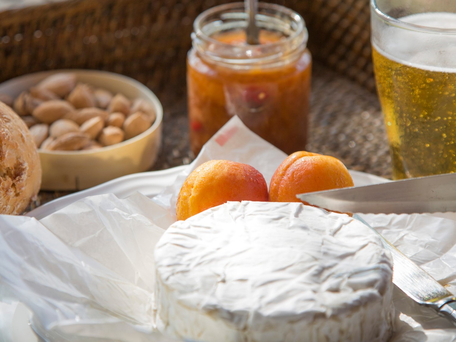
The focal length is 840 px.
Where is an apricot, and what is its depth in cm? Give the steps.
Pixel: (220, 187)
Edges: (177, 198), (263, 176)
Span in the image = sqrt((263 - 177)^2 + (198 - 176)^2) = 89 px
Real span: about 4.7 cm
Depth = focal length * real span / span in the image = 840 * 4.7 / 89 = 44.4 cm
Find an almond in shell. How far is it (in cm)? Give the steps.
Pixel: (69, 142)
Edges: (46, 146), (89, 138)
Span in the image = sqrt((89 - 46)^2 + (146 - 138)^2) = 44 px
Real span: about 2.9 cm
Depth = focal length * real span / span in the image = 840 * 2.9 / 44 = 55.4 cm
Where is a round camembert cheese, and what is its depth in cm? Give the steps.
Pixel: (273, 276)
Edges: (156, 271), (390, 282)
Span in the image = sqrt((390 - 156)^2 + (282 - 271)^2) = 234 px
Real span: about 10.7 cm
Depth = focal length * real span / span in the image = 840 * 10.7 / 234 = 38.4 cm
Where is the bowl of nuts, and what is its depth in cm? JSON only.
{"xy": [86, 124], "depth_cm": 56.9}
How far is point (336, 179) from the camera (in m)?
0.448
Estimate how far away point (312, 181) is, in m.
0.443
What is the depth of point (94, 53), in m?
0.668
